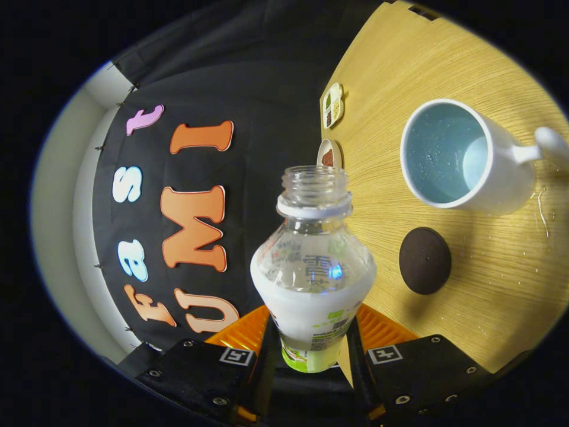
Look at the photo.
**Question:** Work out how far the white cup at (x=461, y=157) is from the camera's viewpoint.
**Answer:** Roughly 13.8cm from the viewpoint.

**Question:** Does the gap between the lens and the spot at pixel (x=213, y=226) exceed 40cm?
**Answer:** Yes

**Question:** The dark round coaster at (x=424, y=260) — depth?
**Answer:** I'd say 22.9cm.

